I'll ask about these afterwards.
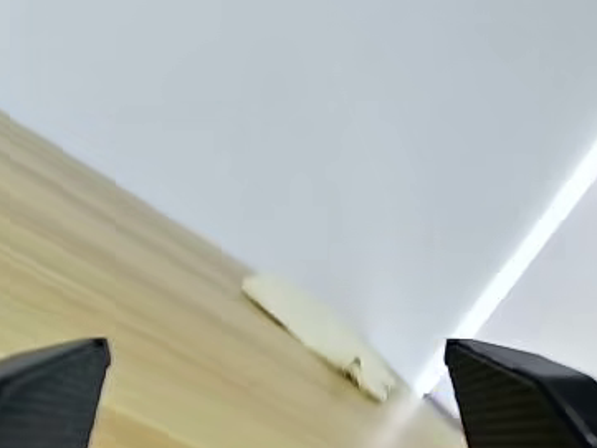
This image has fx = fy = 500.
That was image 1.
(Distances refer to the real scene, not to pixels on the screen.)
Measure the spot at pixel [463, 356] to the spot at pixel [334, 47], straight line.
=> Around 25.6 in
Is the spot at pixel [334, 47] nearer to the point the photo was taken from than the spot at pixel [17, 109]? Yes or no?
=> No
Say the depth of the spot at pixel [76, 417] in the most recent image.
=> Around 3.2 in
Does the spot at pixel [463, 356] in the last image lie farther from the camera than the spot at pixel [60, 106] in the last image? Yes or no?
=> No
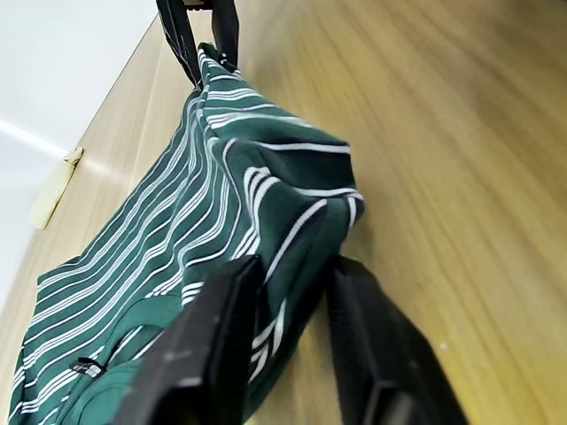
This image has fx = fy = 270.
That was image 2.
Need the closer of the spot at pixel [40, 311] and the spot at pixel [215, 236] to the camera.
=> The spot at pixel [215, 236]
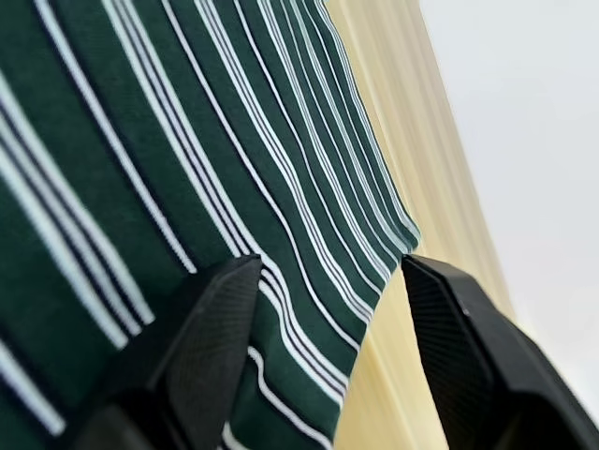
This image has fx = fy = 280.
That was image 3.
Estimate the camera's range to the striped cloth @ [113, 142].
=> Around 3.1 in
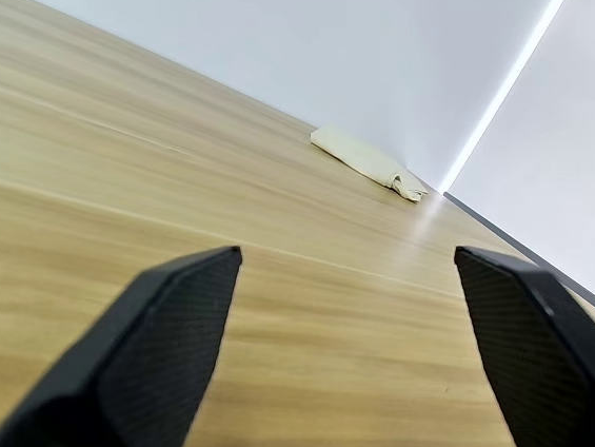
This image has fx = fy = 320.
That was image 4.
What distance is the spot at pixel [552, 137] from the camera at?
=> Around 26.2 in
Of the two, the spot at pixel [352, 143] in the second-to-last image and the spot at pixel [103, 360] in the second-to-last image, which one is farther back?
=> The spot at pixel [352, 143] in the second-to-last image
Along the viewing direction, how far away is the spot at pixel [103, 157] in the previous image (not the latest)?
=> Around 3.0 in
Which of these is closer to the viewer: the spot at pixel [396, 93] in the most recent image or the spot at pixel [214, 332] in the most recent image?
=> The spot at pixel [214, 332] in the most recent image
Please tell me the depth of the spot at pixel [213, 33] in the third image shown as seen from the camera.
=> Around 4.7 in
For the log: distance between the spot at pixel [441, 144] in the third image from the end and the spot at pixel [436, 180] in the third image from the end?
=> Around 0.6 in
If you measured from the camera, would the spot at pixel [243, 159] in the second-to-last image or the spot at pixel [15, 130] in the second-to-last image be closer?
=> The spot at pixel [15, 130] in the second-to-last image
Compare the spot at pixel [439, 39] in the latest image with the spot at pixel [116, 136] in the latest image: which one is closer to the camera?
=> The spot at pixel [116, 136] in the latest image
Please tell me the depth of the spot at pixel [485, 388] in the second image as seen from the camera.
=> Around 3.1 in
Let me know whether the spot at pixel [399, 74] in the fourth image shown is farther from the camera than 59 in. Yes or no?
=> No
